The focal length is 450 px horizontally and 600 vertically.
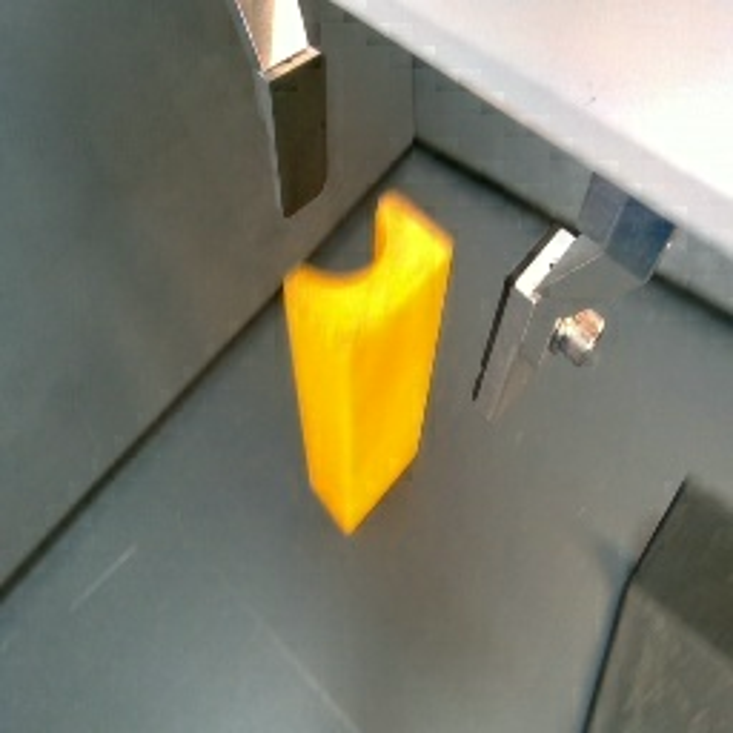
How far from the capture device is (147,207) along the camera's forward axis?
0.218 m

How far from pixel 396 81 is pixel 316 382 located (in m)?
0.233

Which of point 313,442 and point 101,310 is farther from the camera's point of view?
point 101,310

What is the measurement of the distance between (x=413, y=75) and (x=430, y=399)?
195mm

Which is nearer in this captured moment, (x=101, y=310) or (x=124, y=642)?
(x=124, y=642)

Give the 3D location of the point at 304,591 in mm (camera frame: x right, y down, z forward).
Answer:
(-23, 71, 192)

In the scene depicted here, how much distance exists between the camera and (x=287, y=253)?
26.6 centimetres

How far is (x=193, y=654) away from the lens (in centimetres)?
18.0

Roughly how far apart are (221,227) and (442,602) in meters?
0.178

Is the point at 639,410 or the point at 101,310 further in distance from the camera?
the point at 639,410

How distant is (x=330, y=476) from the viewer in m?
0.183

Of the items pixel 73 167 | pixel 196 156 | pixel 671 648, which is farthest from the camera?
pixel 196 156

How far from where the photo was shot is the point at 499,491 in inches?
8.38

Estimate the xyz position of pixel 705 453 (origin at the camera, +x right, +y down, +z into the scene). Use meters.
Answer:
(0.174, 0.032, 0.222)

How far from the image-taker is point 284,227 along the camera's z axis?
26.4cm

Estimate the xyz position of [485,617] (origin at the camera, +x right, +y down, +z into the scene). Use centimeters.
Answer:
(5.3, 7.8, 18.7)

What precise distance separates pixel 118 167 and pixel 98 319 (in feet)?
0.180

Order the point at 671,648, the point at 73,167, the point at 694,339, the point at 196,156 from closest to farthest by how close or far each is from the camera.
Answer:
the point at 671,648
the point at 73,167
the point at 196,156
the point at 694,339

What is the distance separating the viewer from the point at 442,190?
31.6 centimetres

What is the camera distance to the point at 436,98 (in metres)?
0.321

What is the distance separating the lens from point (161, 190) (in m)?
0.222

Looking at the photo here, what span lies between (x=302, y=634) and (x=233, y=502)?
0.056 meters

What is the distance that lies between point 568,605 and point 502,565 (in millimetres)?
29
